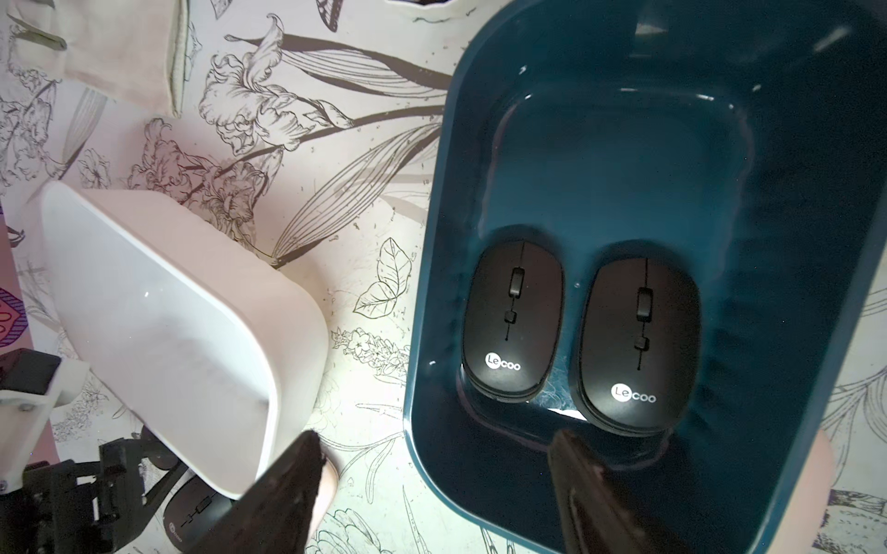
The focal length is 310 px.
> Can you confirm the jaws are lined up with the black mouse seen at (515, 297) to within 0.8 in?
no
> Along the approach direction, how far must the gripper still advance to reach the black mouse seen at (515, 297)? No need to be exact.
10 cm
